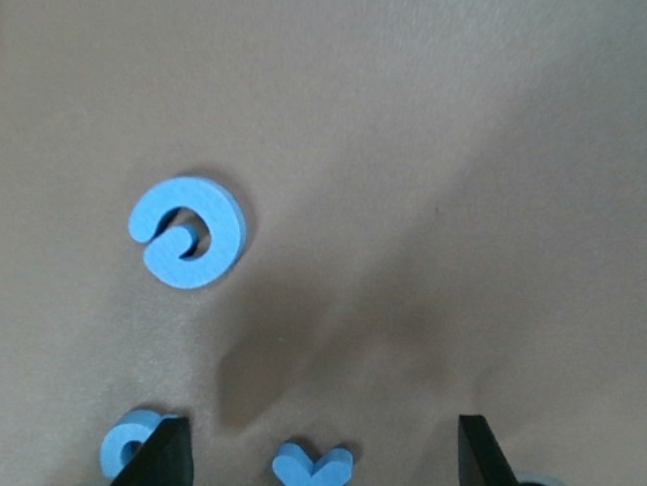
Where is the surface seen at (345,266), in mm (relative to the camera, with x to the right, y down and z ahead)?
(7, 7, 153)

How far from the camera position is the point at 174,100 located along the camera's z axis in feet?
0.500

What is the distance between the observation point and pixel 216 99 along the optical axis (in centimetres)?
15.1

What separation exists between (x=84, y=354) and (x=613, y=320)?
16.1 cm

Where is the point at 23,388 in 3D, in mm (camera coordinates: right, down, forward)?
(-96, 47, 173)

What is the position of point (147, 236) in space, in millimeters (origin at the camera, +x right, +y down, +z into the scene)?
(-50, -2, 153)

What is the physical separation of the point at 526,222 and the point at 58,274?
14.1 centimetres

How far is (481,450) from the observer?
0.415 feet

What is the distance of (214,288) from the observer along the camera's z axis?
160 mm

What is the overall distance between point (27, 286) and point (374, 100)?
0.121m

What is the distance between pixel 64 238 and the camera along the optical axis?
0.163 m

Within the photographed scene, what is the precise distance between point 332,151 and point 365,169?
1.0 cm

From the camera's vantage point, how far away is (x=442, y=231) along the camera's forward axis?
148mm

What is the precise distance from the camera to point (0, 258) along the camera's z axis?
0.167m

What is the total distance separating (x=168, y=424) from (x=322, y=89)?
103 mm

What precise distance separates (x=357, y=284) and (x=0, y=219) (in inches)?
4.36

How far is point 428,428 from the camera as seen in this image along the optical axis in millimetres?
157

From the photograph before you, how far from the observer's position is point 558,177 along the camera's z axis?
14.2cm
